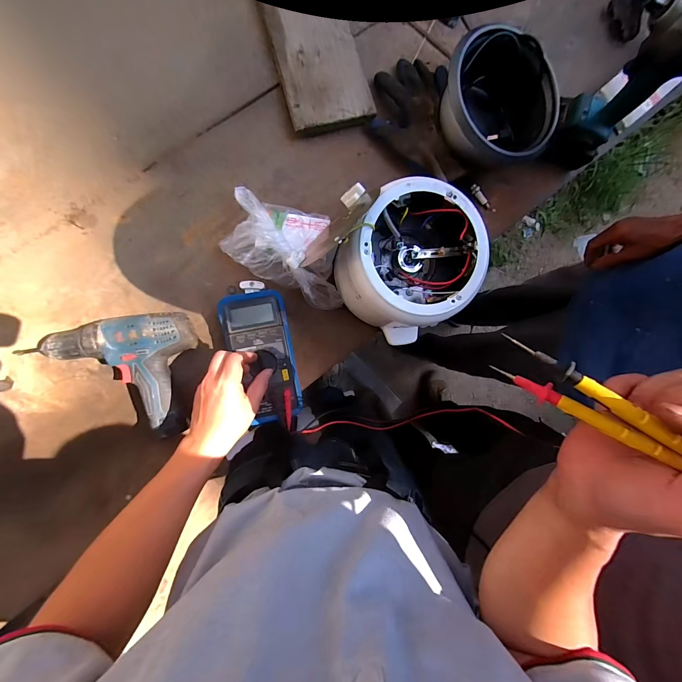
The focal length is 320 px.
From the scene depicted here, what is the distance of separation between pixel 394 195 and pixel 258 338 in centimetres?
27.2

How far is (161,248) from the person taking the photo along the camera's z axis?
491 millimetres

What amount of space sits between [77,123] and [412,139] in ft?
1.660

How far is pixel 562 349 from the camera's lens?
66.2cm

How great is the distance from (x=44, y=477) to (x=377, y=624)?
1.767 ft

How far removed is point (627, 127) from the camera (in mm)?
619

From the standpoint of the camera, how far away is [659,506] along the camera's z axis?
0.570 ft

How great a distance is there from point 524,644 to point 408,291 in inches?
15.20

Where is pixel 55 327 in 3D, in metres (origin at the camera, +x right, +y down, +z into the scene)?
(-0.417, -0.020, 0.467)

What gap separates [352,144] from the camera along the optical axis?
535 mm

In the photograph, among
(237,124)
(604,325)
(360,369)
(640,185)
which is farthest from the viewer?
(640,185)

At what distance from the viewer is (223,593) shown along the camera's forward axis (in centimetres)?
24.1

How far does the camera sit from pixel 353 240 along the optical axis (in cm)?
38.8

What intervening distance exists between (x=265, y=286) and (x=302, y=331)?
0.093 meters

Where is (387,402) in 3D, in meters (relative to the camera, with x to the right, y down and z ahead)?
(0.203, 0.269, 1.392)

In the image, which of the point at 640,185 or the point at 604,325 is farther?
the point at 640,185

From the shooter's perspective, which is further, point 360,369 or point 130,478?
point 360,369

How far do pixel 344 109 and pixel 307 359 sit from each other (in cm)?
40.3

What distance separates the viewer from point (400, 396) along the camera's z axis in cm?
139.1

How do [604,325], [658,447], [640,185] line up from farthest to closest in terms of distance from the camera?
[640,185]
[604,325]
[658,447]

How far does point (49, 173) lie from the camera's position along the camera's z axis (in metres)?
0.462

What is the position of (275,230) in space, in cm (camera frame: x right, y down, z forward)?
(-9.1, -15.4, 44.8)

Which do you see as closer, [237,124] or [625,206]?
[237,124]
